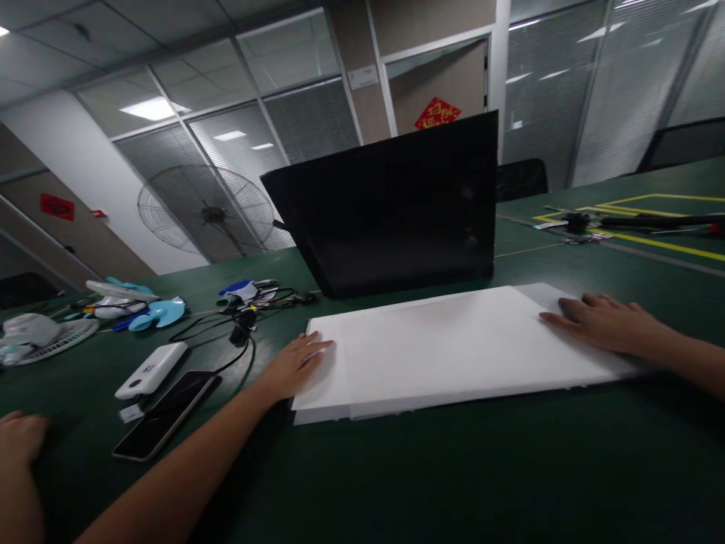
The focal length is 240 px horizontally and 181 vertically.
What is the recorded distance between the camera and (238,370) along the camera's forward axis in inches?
17.69

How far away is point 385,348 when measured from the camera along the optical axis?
413 millimetres

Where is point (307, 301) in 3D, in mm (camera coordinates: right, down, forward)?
(-158, 112, 655)

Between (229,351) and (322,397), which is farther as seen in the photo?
(229,351)

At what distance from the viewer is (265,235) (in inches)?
127.44

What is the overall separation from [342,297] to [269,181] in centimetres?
39.6

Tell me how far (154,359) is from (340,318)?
0.44 metres

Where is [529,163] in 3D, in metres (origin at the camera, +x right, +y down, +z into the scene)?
(1.093, -0.960, 1.662)

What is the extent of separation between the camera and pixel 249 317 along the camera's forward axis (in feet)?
2.05

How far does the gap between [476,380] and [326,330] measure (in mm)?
291

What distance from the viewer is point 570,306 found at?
427 millimetres

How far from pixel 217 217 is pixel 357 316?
1.67 metres

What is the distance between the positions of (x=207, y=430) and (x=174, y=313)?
61.8 centimetres

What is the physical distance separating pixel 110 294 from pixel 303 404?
1005mm

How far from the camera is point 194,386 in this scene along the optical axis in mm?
411

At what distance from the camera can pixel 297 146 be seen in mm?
2643

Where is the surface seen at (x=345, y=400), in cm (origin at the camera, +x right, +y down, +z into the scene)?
(-2.7, 24.2, 33.5)

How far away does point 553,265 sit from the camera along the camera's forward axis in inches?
24.14

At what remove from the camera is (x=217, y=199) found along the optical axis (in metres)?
1.54
